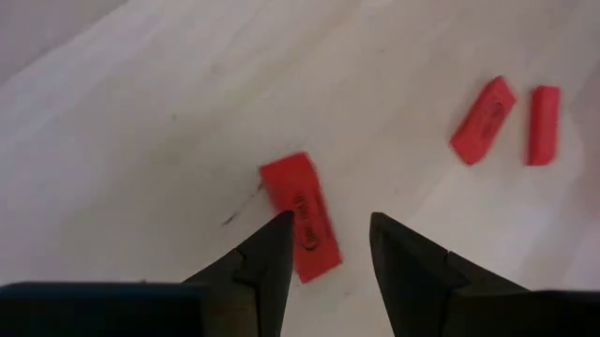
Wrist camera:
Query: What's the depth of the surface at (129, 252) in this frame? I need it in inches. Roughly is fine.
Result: Roughly 4 in
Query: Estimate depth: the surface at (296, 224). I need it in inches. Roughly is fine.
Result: Roughly 5 in
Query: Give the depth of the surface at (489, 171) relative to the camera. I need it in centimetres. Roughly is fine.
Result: Roughly 18 cm
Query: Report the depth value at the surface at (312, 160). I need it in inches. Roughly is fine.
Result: Roughly 5 in
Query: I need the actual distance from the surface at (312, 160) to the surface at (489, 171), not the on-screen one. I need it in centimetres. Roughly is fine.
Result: Roughly 12 cm
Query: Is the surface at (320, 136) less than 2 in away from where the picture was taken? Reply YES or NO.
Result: NO
